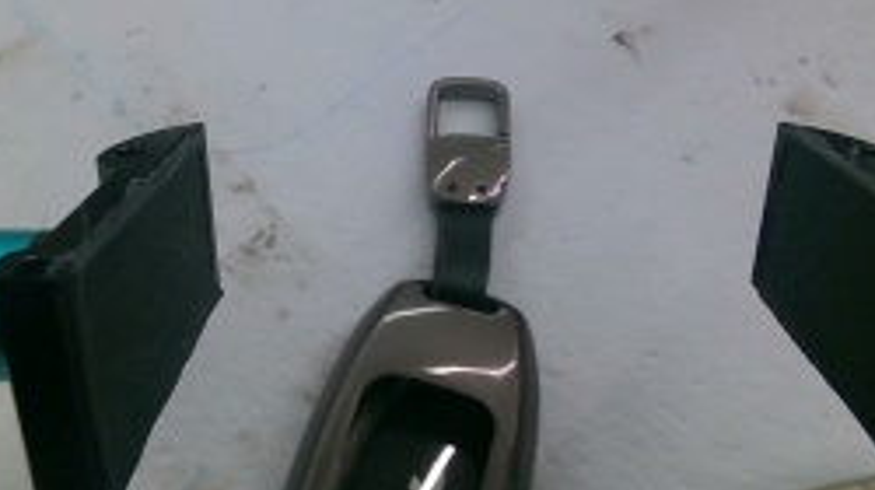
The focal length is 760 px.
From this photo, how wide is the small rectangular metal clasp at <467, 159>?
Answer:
0.020 m
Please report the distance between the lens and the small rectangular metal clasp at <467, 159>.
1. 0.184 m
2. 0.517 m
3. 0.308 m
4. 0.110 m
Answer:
1.
